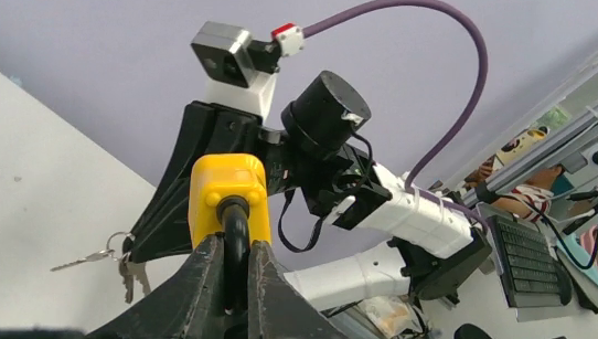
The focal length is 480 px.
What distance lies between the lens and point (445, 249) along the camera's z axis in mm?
590

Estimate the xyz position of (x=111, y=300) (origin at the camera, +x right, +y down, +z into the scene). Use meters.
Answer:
(-0.260, 0.183, 0.636)

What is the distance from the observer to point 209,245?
0.422ft

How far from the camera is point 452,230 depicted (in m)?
0.570

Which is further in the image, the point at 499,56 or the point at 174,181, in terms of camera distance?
the point at 499,56

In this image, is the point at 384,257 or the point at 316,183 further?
the point at 384,257

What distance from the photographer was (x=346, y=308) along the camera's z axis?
3.197 feet

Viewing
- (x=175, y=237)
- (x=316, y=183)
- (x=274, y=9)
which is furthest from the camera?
(x=274, y=9)

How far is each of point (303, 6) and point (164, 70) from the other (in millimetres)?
257

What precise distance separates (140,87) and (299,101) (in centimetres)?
52.4

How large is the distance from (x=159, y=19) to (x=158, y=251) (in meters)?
0.566

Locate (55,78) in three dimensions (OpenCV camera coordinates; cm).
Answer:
(-43.2, -16.1, 81.9)

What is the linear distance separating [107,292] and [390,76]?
560 millimetres

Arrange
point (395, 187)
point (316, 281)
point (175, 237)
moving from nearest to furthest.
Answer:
point (175, 237) → point (395, 187) → point (316, 281)

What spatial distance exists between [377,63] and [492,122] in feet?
0.807

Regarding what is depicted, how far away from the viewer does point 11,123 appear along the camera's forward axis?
71.0 cm

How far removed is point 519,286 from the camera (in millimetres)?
767

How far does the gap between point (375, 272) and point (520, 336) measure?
6.775ft

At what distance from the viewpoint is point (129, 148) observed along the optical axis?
887mm

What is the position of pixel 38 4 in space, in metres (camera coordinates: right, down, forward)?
(-0.430, -0.272, 0.760)

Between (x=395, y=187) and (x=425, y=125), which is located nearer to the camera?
(x=395, y=187)

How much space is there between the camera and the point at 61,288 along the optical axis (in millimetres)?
589

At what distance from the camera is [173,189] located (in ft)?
1.071
